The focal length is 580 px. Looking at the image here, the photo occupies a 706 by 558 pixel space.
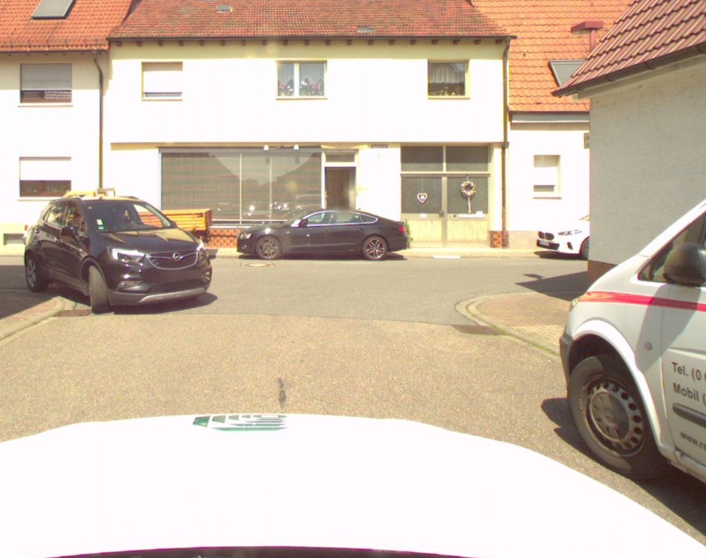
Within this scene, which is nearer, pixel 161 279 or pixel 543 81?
pixel 161 279

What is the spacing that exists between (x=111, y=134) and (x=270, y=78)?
5.32 metres

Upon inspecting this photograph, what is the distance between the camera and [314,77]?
18.1m

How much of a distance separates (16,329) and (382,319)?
4599 millimetres

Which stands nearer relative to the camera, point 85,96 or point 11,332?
point 11,332

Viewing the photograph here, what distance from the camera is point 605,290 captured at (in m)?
3.84

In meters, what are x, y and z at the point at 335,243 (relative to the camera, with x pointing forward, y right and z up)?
(15.59, -0.57, 0.97)

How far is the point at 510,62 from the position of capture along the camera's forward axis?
1955cm

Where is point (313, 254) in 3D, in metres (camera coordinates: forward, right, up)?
(16.91, -1.24, 0.71)

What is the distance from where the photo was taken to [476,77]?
18.4 metres

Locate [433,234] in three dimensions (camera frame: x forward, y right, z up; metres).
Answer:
(19.25, 2.38, 1.45)

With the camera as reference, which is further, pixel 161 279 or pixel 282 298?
pixel 282 298

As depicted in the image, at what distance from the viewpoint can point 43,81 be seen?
16.3 metres

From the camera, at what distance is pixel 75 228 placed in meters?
7.94

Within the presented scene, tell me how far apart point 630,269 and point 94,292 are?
681cm

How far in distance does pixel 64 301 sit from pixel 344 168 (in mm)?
11788

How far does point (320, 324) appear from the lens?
7295 mm

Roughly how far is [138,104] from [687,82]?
14344 millimetres

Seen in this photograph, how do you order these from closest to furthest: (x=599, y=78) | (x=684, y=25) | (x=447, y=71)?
1. (x=684, y=25)
2. (x=599, y=78)
3. (x=447, y=71)

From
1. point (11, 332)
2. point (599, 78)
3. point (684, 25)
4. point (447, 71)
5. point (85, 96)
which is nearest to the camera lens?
point (11, 332)

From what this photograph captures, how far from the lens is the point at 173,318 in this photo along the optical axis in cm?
741

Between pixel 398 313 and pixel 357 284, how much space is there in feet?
8.05

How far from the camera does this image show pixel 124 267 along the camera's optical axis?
733cm
